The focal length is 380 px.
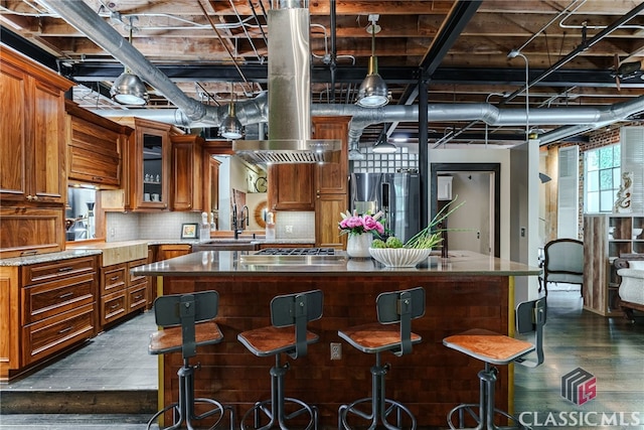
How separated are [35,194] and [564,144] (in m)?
9.85

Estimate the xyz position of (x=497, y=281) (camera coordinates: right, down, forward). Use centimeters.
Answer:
(122, 46, 261)

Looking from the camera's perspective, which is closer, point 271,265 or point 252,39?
point 271,265

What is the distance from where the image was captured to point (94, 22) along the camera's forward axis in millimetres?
2900

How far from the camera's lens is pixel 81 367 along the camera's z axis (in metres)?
3.16

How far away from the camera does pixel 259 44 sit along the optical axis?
14.5 feet

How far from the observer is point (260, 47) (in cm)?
445

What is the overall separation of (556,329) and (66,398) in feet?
16.2

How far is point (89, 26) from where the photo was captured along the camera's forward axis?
2.89m

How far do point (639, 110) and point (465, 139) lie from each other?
348 cm

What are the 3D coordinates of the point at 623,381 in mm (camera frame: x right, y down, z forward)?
(2479, 1366, 3090)

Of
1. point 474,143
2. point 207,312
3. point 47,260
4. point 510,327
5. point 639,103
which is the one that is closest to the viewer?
point 207,312

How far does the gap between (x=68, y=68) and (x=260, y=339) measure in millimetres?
4494

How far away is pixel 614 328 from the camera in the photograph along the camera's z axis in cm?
451

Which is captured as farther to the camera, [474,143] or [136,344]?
[474,143]

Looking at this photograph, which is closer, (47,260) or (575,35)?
(47,260)

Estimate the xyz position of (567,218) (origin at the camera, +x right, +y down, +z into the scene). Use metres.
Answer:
(5.54, 0.07, 8.49)

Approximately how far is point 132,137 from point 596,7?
215 inches

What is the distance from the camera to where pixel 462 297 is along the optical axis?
261 cm

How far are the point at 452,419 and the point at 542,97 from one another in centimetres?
579

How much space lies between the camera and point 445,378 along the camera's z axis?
2604 mm

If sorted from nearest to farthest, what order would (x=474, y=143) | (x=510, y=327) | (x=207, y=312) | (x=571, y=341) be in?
(x=207, y=312) → (x=510, y=327) → (x=571, y=341) → (x=474, y=143)

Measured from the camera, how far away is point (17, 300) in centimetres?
292
